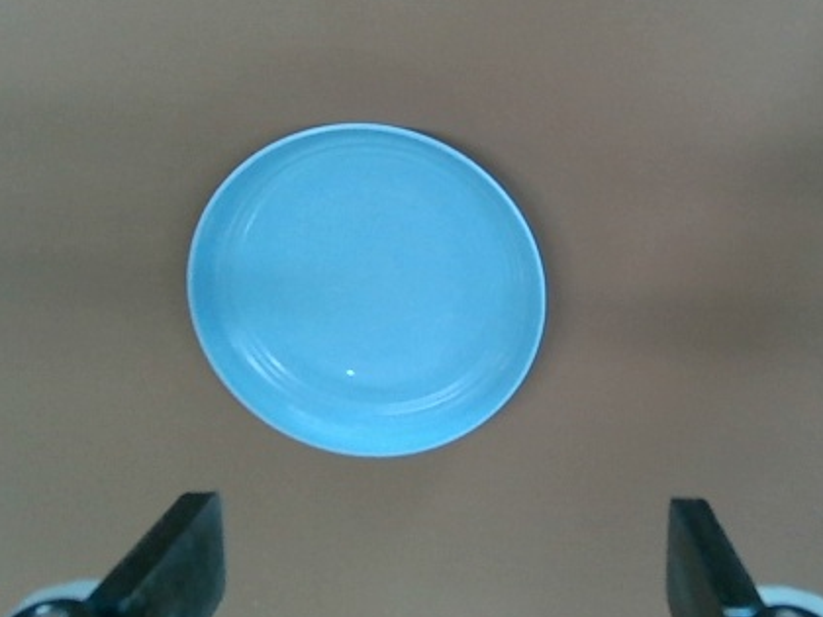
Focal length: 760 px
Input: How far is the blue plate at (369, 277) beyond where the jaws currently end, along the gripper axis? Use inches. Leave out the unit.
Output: 10.8
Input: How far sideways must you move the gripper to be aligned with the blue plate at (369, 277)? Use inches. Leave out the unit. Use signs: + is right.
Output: -2.5
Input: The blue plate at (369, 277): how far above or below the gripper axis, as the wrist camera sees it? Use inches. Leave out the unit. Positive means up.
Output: +0.3
